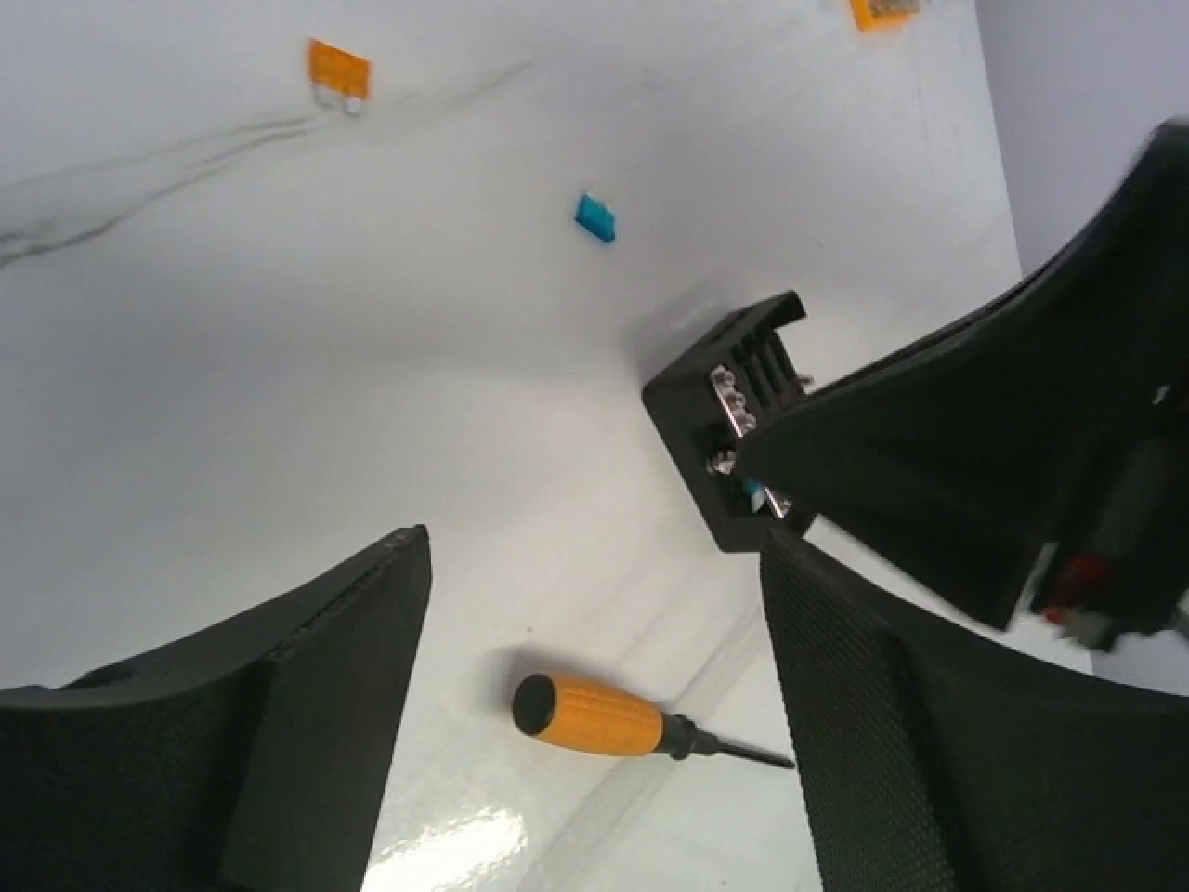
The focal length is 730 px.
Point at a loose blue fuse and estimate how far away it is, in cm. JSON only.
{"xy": [595, 218], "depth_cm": 29.0}
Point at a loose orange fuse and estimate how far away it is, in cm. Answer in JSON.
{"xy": [339, 73], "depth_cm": 22.5}
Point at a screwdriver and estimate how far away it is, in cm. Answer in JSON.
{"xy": [595, 718], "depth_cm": 23.1}
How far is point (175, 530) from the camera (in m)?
0.180
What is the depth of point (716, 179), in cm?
35.5
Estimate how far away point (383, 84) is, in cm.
23.8
